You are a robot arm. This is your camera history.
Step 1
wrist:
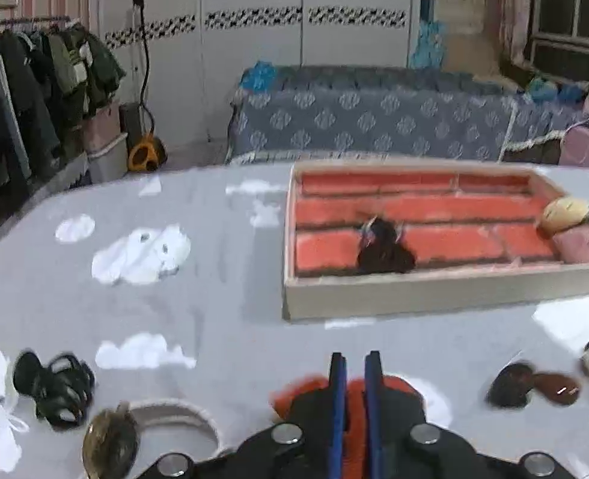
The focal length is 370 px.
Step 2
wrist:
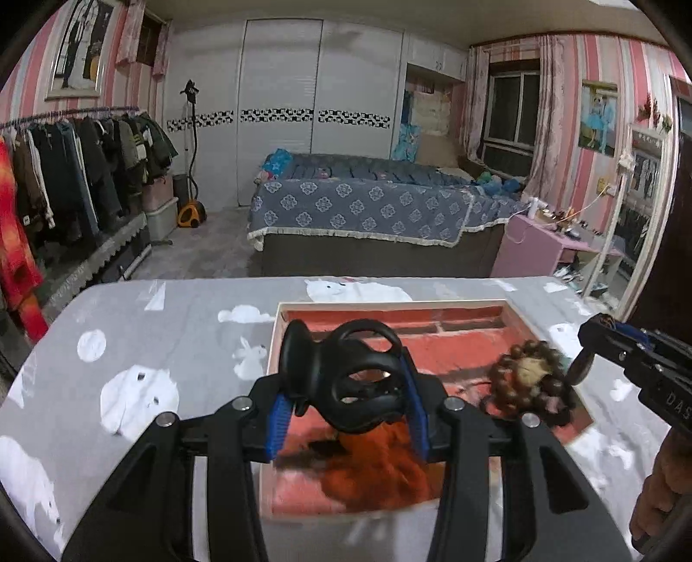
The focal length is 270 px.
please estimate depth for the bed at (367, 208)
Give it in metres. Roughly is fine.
Approximately 1.4 m.
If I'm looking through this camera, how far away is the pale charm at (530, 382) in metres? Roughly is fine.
Approximately 0.2 m.
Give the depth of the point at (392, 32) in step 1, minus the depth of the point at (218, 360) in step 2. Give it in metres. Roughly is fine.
2.8 m.
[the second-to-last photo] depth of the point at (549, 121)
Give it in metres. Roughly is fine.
Approximately 1.5 m.
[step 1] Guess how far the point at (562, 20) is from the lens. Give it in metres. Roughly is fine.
Approximately 2.2 m.
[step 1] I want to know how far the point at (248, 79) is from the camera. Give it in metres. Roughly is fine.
Approximately 2.5 m.
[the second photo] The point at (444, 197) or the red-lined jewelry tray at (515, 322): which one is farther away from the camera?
The point at (444, 197).
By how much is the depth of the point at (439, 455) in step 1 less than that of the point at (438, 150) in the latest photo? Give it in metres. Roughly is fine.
3.1 m.
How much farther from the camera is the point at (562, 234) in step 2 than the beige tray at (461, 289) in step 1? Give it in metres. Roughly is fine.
1.1 m.
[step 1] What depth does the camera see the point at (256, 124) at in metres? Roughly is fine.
Approximately 1.4 m.
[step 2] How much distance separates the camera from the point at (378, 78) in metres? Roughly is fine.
Approximately 2.6 m.
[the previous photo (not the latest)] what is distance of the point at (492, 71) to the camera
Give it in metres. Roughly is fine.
Approximately 3.1 m.
